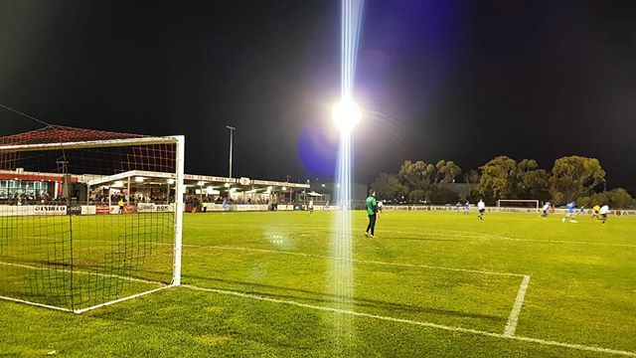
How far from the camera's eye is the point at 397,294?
738 cm

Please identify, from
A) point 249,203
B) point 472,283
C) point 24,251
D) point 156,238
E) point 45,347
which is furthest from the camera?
point 249,203

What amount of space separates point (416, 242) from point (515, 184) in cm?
6642

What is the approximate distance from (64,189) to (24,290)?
40024 millimetres

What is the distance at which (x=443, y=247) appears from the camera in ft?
49.6

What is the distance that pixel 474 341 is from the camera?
5047 mm

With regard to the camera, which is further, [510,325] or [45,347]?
[510,325]

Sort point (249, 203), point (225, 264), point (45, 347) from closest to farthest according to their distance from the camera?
point (45, 347)
point (225, 264)
point (249, 203)

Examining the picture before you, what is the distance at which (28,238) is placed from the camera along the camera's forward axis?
55.9 feet

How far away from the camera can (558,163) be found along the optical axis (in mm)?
71750

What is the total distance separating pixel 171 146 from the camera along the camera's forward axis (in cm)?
907

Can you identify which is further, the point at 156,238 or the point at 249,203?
the point at 249,203

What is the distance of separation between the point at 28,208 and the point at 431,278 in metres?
35.1

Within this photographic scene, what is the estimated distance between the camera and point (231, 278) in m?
8.59

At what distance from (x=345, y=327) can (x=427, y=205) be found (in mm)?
76898

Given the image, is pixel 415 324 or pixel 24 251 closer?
pixel 415 324

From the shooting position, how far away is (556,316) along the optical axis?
20.4 ft

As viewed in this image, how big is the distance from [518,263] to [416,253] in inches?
116

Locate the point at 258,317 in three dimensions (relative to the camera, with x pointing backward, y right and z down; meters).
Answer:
(-5.88, -0.83, 1.96)

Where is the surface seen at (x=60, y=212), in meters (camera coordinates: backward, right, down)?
(-35.03, -21.68, 2.80)

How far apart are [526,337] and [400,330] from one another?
61.1 inches

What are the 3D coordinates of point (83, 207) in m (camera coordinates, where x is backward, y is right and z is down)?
(-37.12, -20.85, 2.52)

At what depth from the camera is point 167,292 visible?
7.30 meters
